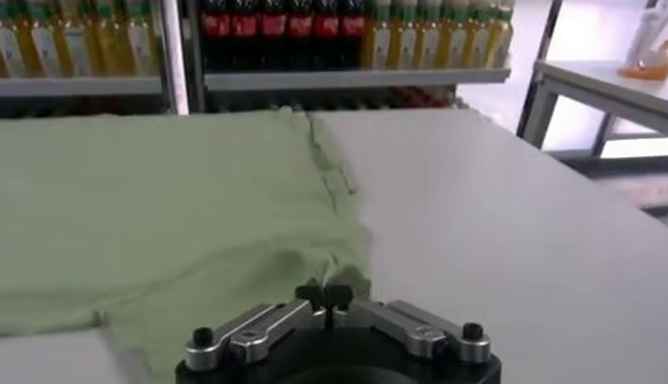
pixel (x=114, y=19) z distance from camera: 38.1 inches
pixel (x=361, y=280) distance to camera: 11.7 inches
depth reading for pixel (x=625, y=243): 14.3 inches
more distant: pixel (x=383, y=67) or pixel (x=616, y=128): pixel (x=616, y=128)
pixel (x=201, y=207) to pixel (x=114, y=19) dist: 33.1 inches
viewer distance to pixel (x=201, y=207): 14.7 inches
